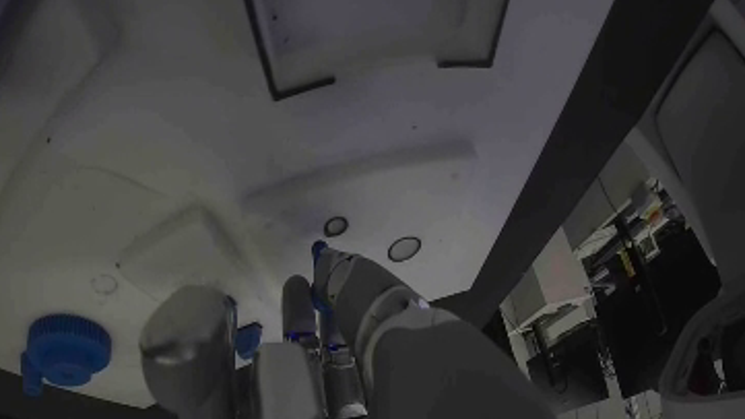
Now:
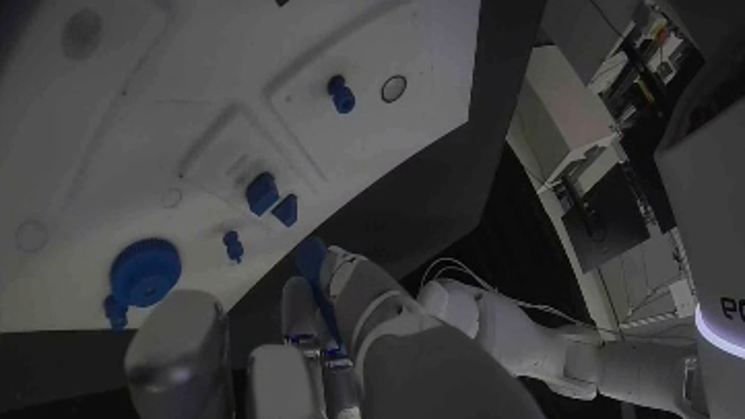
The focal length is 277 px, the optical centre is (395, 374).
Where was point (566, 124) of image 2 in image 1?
[547, 280]
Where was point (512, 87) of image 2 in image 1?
[523, 265]
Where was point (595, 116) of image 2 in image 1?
[574, 278]
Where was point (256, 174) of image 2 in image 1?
[215, 293]
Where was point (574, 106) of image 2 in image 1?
[558, 268]
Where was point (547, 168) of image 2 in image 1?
[522, 316]
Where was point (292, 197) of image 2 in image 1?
[256, 325]
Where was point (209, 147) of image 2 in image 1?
[157, 246]
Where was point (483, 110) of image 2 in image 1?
[488, 281]
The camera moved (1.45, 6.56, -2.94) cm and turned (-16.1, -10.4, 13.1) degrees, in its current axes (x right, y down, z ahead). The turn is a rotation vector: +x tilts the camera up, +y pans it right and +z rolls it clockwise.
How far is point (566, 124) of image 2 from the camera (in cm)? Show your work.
Same point in image 1: (547, 280)
Lens distortion: too large to triangulate
Estimated depth ≈ 93.1 cm
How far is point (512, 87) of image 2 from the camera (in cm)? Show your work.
Same point in image 1: (523, 265)
Lens distortion: too large to triangulate
Estimated depth ≈ 23.4 cm
